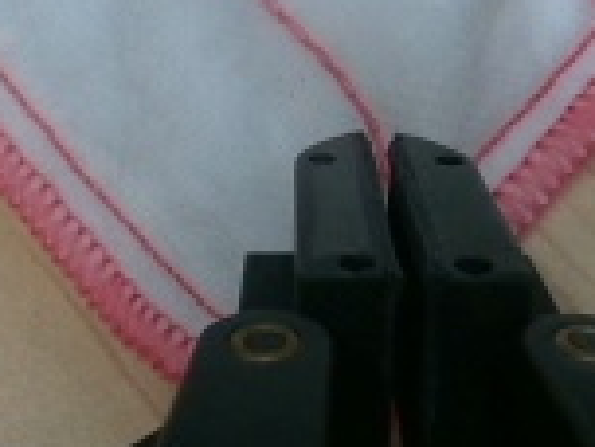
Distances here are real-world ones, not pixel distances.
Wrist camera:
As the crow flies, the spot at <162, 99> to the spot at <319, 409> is 6.7 centimetres.
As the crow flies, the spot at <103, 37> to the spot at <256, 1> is 2.3 centimetres.
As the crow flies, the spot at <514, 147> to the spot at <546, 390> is 6.0 centimetres.
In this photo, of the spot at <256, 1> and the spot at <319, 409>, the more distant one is the spot at <256, 1>.
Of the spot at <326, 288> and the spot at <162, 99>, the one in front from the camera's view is the spot at <326, 288>.
